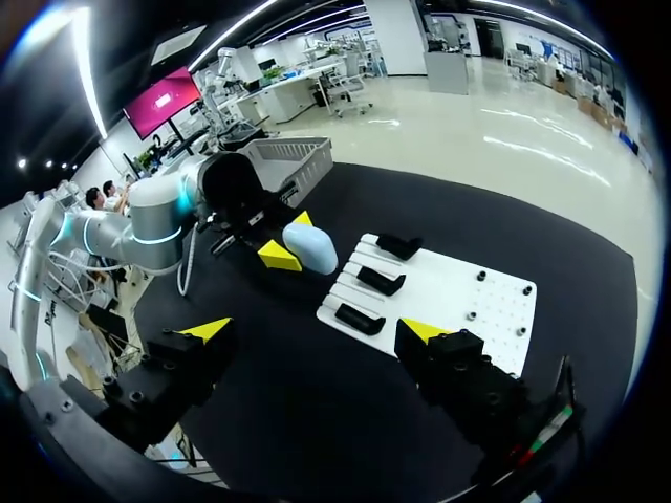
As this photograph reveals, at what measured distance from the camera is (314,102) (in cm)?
361.2

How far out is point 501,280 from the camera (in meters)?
0.231

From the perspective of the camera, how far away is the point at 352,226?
383mm

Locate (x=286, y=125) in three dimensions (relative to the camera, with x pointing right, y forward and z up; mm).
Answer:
(-614, 3335, 2029)

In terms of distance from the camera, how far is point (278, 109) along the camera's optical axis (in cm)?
323.2

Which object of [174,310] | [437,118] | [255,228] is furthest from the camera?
[437,118]

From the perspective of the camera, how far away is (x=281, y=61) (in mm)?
4473

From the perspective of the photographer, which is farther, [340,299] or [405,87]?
[405,87]

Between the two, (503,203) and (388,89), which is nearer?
(503,203)

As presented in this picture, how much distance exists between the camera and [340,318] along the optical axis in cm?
26.3

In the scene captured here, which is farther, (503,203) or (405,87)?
(405,87)

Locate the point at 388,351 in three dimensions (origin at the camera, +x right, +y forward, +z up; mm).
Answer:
(78, 237, -128)

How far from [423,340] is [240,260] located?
1.309 ft

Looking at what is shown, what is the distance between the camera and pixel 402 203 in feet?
1.246

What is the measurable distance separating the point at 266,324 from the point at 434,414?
0.265 metres

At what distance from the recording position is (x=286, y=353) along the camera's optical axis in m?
0.277

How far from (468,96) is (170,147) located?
425.9cm

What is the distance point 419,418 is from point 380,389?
0.063 meters

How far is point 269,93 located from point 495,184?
3.452 m

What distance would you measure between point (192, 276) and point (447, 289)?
19.68 inches

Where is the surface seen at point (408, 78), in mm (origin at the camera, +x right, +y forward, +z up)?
(1926, 3682, 3779)

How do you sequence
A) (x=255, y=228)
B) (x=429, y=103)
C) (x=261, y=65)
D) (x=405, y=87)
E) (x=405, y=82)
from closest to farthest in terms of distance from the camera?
(x=255, y=228), (x=429, y=103), (x=405, y=87), (x=405, y=82), (x=261, y=65)

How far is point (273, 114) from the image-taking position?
3.392m
